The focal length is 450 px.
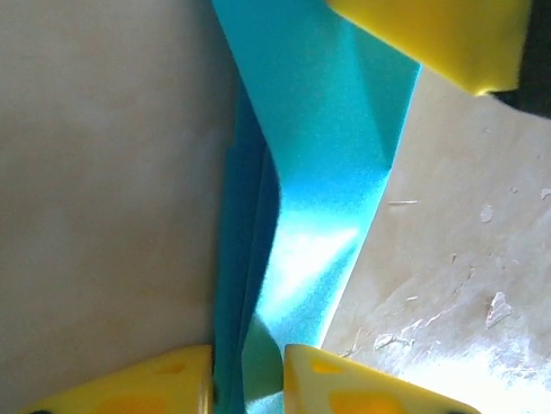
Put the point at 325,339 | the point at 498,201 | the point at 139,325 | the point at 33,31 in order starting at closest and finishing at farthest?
the point at 33,31 < the point at 139,325 < the point at 325,339 < the point at 498,201

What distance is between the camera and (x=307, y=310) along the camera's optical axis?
3.97 inches

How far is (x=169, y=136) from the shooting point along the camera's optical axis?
0.078m

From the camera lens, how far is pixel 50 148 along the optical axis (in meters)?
0.066

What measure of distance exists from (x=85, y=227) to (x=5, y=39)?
31mm

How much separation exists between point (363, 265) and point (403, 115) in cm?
3.9

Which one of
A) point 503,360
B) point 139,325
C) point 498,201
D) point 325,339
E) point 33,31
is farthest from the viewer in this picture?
point 503,360

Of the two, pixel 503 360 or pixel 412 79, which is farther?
pixel 503 360

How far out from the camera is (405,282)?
0.427ft

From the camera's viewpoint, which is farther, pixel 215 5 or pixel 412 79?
pixel 412 79

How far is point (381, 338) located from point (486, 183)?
59 millimetres

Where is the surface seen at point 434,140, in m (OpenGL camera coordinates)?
(0.043, 0.018, -0.124)

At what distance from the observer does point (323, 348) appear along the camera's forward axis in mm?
115

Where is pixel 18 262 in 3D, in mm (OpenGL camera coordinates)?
(-41, -9, -67)

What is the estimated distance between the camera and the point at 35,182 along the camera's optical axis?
0.066 metres

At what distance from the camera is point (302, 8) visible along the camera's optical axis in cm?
8.1

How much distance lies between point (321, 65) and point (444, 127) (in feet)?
0.180

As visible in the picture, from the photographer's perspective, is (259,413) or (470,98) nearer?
(259,413)

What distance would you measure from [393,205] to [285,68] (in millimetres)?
53

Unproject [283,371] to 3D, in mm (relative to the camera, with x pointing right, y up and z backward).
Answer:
(2, -36, -97)

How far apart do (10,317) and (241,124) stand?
2.02 inches

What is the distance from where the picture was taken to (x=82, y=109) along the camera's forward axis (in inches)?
2.68

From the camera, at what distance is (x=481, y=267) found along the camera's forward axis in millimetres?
154
